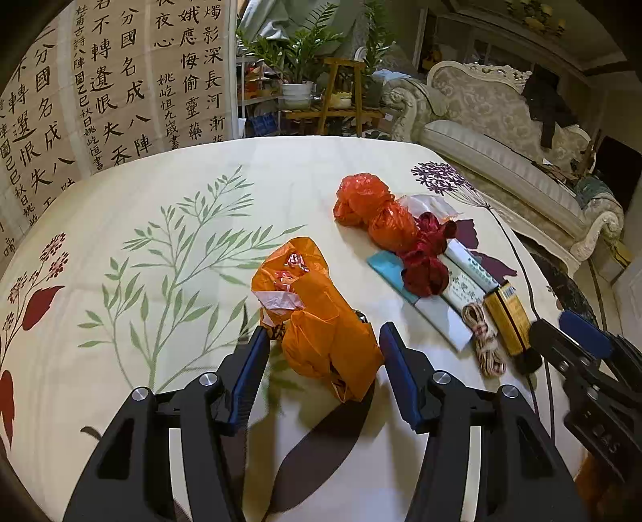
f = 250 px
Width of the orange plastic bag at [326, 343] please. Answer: 3.5 cm.
